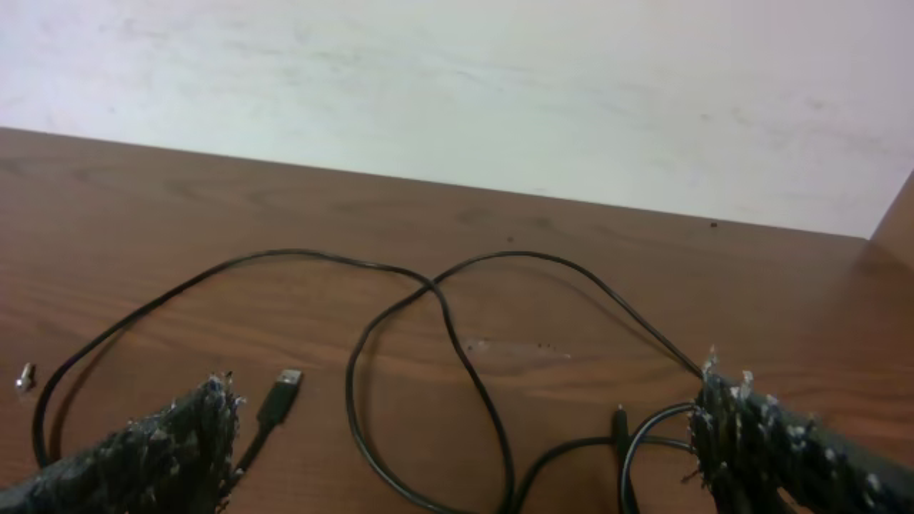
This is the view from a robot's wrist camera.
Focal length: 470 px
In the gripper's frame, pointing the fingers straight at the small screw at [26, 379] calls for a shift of 26.3 cm to the left and 11.5 cm down.
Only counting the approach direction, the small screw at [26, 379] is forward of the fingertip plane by 15.1 cm.
